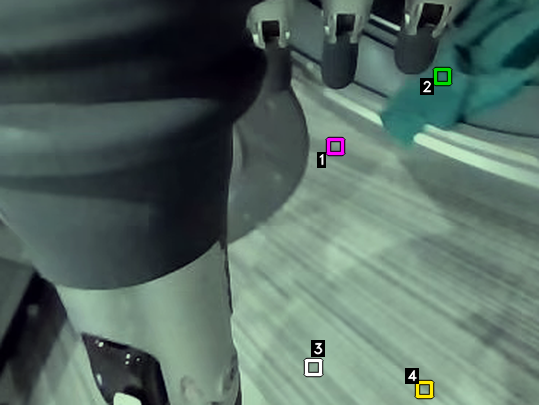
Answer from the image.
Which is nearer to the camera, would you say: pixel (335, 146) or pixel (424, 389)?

pixel (424, 389)

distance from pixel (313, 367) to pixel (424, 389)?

19.3 cm

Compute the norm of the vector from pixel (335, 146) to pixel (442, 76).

49.3 cm

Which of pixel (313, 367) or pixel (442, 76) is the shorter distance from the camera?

pixel (442, 76)

